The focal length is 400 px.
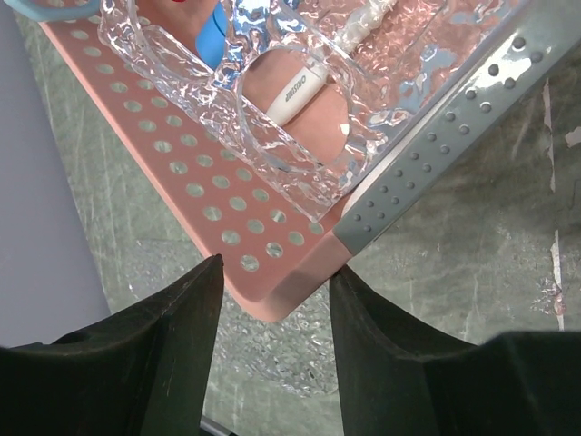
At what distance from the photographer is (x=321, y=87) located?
0.202 meters

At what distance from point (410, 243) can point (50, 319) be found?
52.3 cm

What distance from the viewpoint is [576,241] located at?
153 millimetres

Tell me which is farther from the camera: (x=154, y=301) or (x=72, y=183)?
(x=72, y=183)

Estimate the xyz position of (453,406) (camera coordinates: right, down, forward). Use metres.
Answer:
(0.018, 0.021, 0.044)

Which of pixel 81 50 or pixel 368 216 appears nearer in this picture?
pixel 368 216

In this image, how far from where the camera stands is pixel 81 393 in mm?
51

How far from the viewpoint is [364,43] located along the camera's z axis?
0.182 m

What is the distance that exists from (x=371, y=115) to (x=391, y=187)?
20 mm

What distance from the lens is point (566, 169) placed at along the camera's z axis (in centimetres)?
14.8

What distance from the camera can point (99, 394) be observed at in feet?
0.179

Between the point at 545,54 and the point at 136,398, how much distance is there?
0.098 m

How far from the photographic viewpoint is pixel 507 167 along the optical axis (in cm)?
16.2

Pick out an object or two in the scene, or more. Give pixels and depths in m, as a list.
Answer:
- pink basket [170,135]: 0.202 m

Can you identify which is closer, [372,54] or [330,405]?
[372,54]

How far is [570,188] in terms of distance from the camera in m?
0.150

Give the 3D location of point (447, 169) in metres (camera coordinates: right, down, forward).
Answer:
(0.038, -0.012, 0.095)

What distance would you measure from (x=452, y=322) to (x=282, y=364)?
14.9 cm
